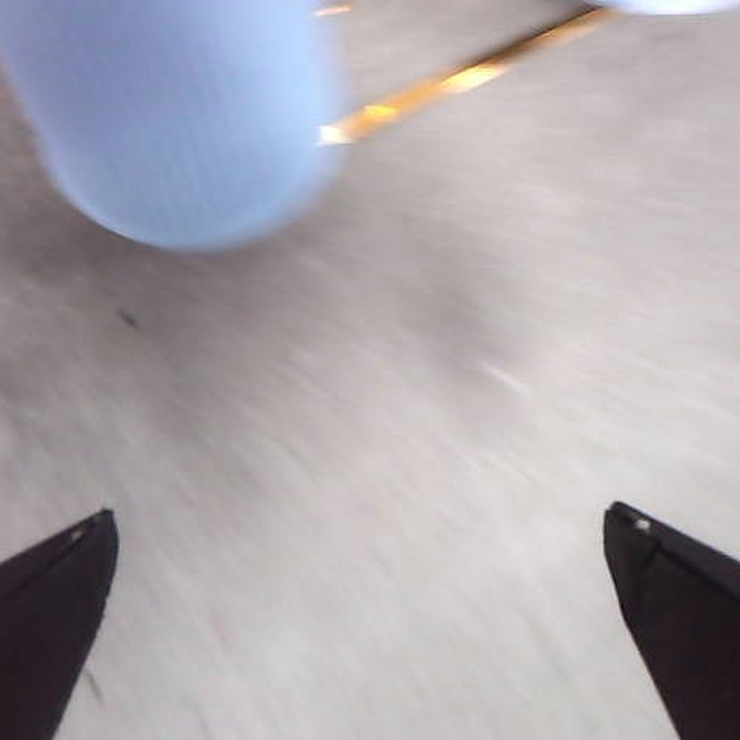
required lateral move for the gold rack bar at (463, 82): Right
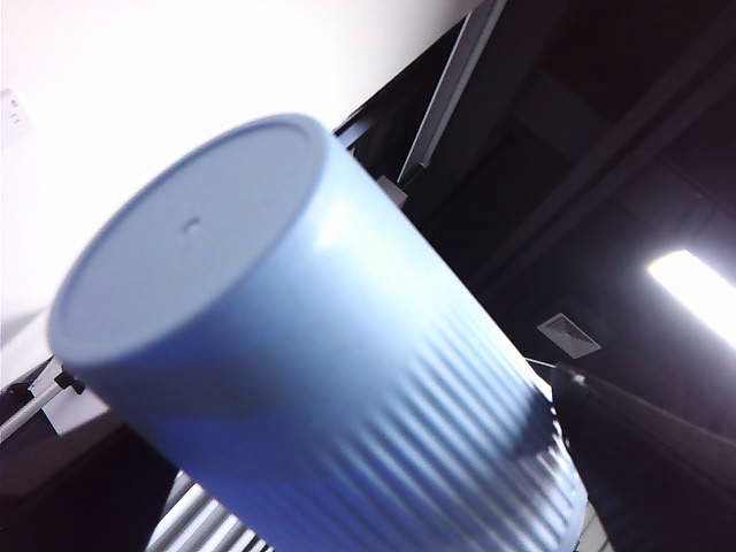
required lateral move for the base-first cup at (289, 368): Left
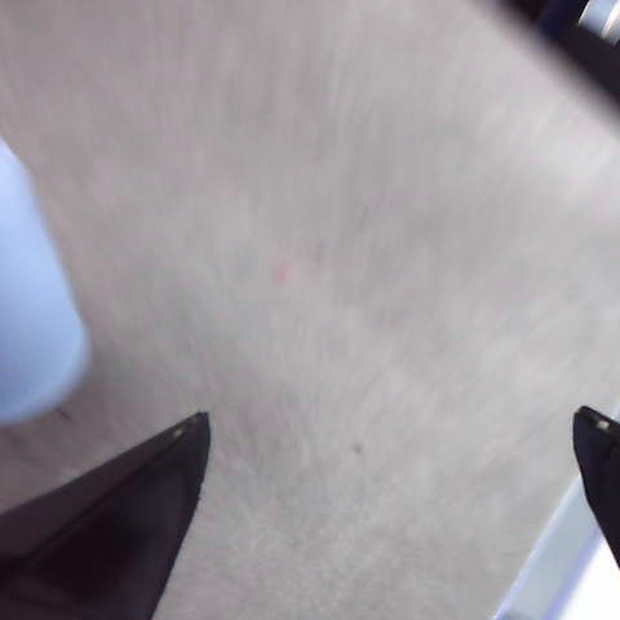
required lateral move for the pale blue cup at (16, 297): Left
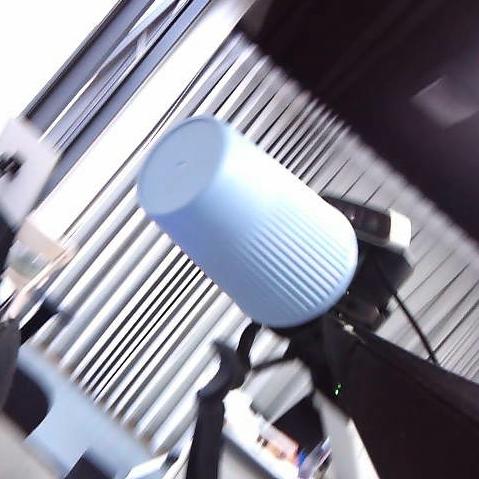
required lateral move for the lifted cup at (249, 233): Right
